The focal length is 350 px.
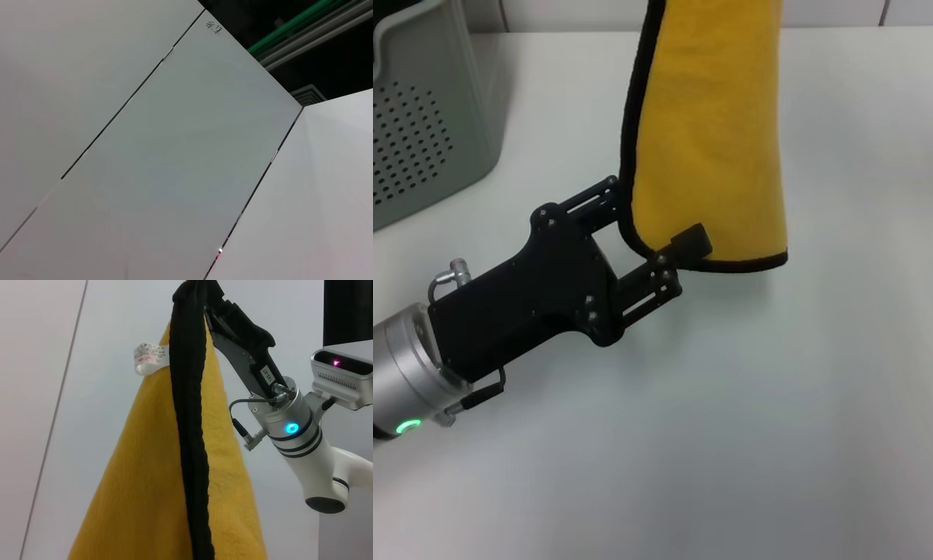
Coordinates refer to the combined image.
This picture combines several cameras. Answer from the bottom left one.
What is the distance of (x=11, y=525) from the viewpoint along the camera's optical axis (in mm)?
515

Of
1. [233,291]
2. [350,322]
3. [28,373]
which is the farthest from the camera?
[350,322]

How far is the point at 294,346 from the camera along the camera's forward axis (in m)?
0.960

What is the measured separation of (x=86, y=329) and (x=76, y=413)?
6.19 inches

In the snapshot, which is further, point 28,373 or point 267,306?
point 267,306

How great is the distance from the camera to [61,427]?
23.78 inches

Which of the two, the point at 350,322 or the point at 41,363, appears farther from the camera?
the point at 350,322

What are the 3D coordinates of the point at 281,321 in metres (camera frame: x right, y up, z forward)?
(0.273, 0.277, 0.985)

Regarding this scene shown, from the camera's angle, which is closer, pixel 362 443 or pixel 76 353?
pixel 76 353

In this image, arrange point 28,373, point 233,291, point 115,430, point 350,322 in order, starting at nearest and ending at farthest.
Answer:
point 28,373, point 115,430, point 233,291, point 350,322

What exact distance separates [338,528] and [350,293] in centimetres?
250.9

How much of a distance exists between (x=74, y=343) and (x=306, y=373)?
1.974 ft

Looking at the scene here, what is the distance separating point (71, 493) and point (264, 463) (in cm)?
49.6

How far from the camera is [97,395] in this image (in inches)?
27.17

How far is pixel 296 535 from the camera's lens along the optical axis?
863mm

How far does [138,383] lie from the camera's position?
826mm

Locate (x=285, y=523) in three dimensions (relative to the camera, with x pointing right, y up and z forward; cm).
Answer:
(25.2, -24.7, 87.3)

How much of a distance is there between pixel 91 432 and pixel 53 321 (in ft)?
0.683

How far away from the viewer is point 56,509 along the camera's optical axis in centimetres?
59.6

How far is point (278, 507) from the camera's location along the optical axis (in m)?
0.884

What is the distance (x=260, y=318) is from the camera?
0.999 meters

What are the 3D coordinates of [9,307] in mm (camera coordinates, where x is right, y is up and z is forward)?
(-247, 164, 512)

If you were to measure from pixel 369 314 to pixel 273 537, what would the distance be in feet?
8.506
